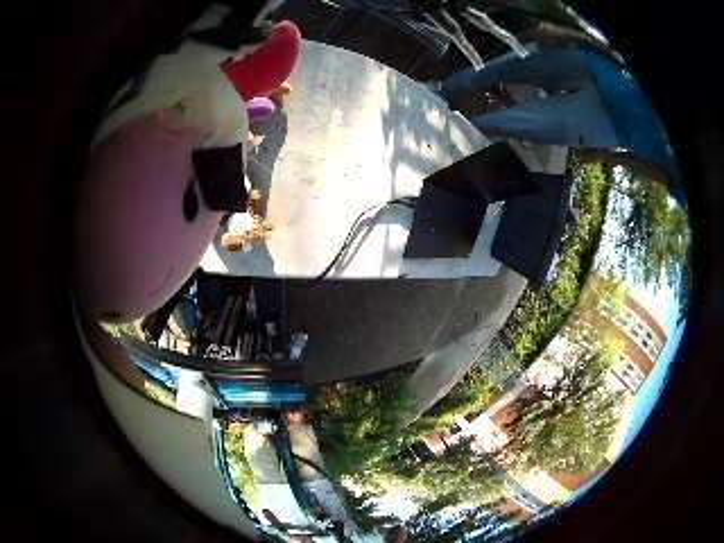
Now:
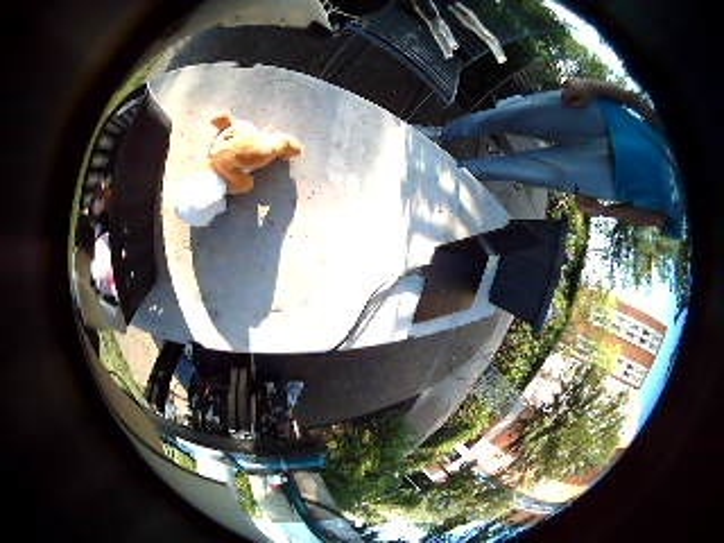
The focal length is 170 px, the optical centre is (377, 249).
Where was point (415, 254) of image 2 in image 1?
[402, 183]
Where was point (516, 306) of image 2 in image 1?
[516, 259]
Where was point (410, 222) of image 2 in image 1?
[395, 151]
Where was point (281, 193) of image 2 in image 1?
[274, 124]
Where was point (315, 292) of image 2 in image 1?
[303, 212]
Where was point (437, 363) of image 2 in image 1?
[442, 326]
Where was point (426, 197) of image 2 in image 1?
[412, 131]
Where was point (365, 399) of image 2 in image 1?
[368, 357]
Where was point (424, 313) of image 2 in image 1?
[416, 252]
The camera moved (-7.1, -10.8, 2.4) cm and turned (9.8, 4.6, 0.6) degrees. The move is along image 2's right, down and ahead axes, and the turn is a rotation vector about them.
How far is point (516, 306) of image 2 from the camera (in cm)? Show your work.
Same point in image 1: (516, 259)
Lens distortion: too large to triangulate
Depth by eye ≈ 59.7 cm
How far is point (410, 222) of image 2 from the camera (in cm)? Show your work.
Same point in image 1: (395, 151)
Lens distortion: too large to triangulate
Depth by eye ≈ 40.3 cm
